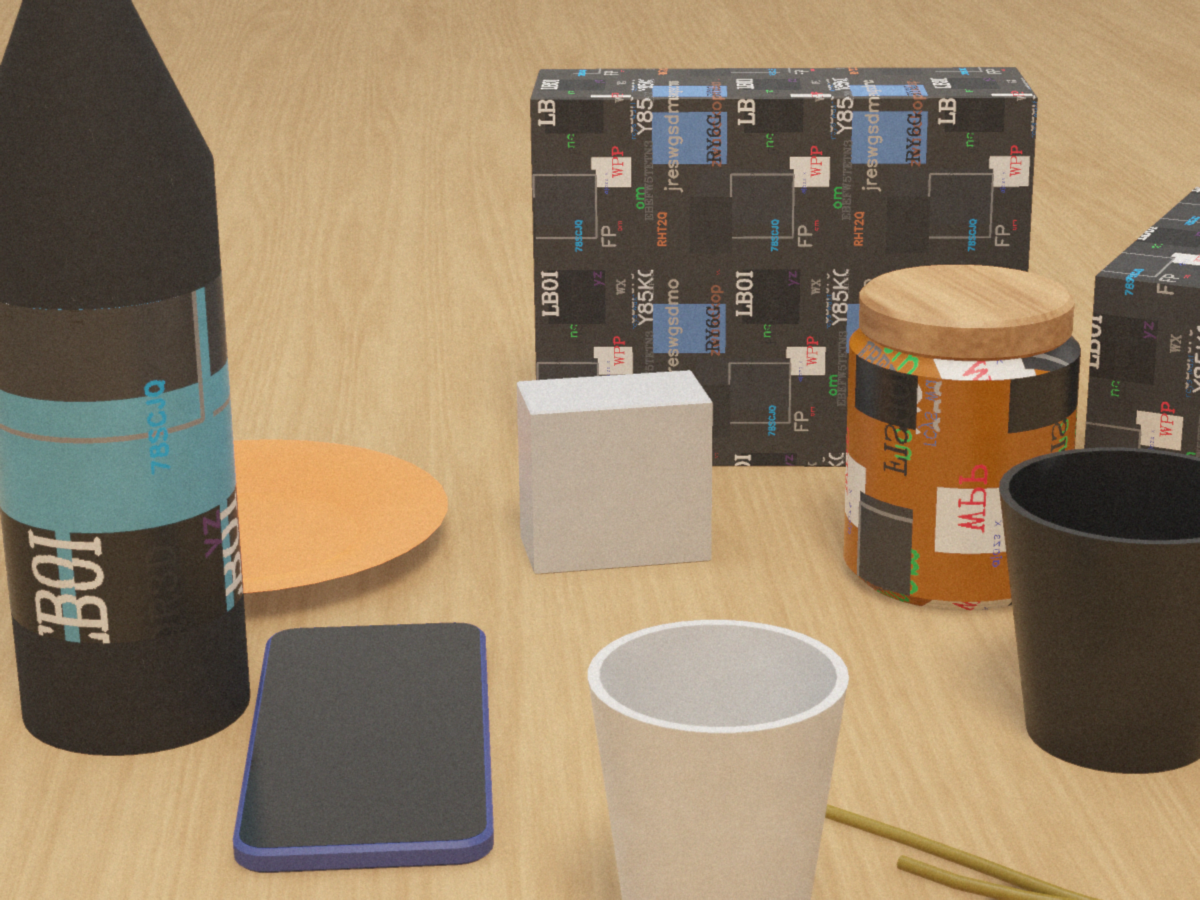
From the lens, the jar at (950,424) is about 82.6 cm away.
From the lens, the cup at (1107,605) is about 70.8 cm away.
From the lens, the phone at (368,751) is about 73.8 cm away.
